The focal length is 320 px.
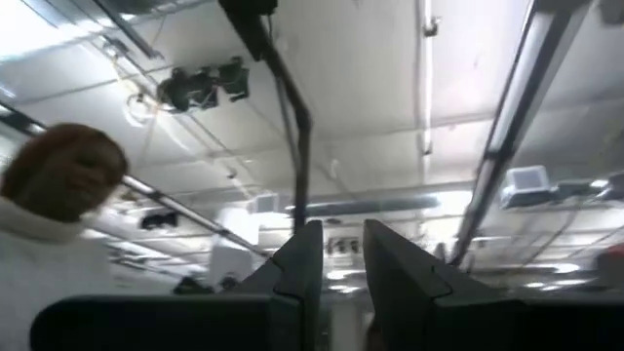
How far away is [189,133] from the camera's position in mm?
2298

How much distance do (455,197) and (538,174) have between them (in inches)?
26.77

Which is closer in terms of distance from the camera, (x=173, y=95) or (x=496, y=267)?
(x=173, y=95)

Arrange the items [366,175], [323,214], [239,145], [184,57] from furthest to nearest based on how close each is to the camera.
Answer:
1. [323,214]
2. [366,175]
3. [239,145]
4. [184,57]

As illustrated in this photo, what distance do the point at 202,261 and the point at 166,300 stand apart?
544.1 cm

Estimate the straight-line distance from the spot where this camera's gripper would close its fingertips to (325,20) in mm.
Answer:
1528

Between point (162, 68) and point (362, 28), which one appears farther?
point (162, 68)

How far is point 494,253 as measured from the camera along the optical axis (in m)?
3.981

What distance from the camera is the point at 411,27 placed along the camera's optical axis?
1.455 m

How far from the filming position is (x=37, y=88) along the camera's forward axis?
1873mm

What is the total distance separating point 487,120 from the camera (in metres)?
2.021

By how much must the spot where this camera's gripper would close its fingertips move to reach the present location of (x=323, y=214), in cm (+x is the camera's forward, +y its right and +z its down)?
(332.3, 9.3, 37.6)

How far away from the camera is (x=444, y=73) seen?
169.9 centimetres

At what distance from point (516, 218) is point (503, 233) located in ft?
1.305

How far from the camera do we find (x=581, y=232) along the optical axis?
3375 millimetres

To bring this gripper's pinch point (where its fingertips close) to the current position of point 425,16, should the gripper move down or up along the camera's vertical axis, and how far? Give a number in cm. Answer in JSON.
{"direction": "up", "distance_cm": 73.6}

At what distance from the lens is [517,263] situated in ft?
13.844

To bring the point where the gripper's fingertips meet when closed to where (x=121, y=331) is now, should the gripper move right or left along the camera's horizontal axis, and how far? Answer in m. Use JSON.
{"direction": "left", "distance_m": 0.033}

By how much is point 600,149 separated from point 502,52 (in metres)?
1.344

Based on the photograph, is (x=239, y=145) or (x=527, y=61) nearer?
(x=527, y=61)

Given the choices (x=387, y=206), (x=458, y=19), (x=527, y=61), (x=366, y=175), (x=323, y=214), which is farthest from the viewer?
(x=323, y=214)

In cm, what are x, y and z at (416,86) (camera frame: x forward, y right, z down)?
(179.3, 58.6, -51.9)

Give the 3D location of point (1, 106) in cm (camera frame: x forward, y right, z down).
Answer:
(195.8, -194.9, -44.2)

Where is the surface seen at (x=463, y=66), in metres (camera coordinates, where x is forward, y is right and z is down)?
(1.642, 0.784, -0.579)

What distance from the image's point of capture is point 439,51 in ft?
5.140

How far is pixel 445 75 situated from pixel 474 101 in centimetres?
32.2

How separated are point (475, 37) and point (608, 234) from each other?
10.742 feet
